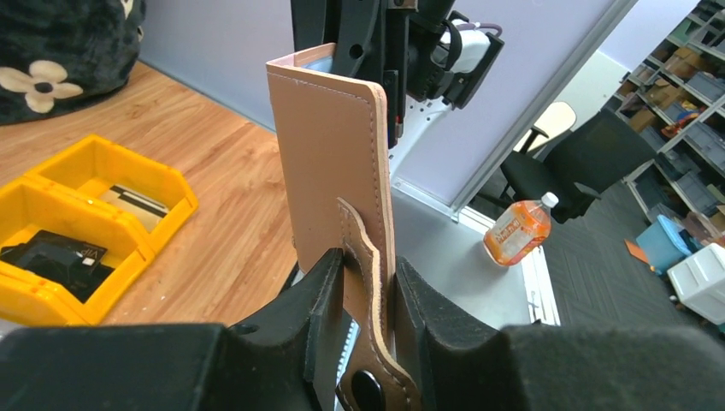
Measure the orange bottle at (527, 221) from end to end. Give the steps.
Real size ≈ 20.0 cm
Endpoints: (492, 257), (555, 195)
Size in pixels = √((555 - 492)² + (257 - 195)²) = 88 px
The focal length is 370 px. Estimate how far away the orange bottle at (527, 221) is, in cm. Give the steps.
Distance = focal length × real size / size in pixels = 370 × 20.0 / 88 = 84.1 cm
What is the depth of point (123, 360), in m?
0.032
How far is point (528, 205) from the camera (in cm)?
82.9
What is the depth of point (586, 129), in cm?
242.9
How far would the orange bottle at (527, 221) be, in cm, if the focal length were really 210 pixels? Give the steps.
Distance = focal length × real size / size in pixels = 210 × 20.0 / 88 = 47.7 cm
